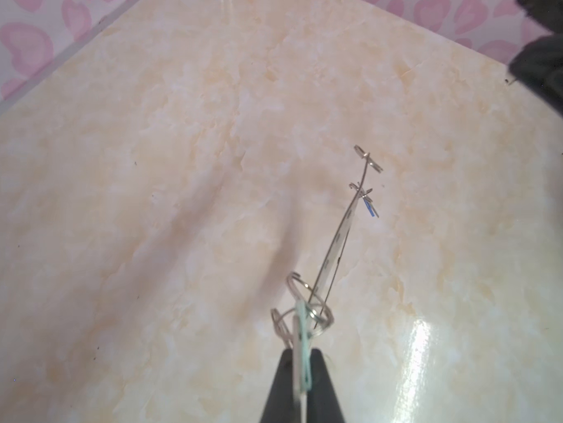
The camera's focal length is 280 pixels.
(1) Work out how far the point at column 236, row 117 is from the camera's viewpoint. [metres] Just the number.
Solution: 0.370
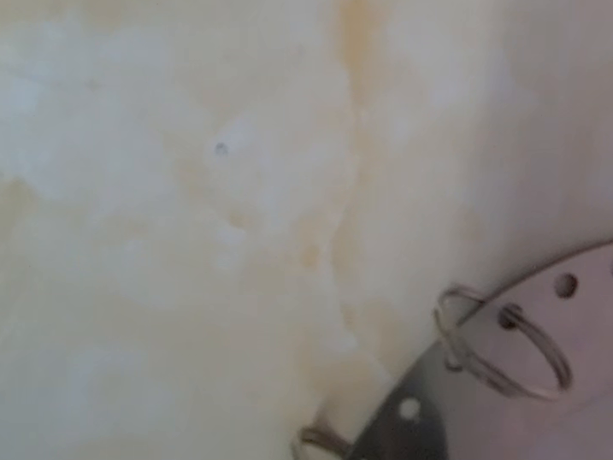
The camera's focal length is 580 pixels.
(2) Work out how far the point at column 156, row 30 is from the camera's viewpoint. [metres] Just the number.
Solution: 0.086
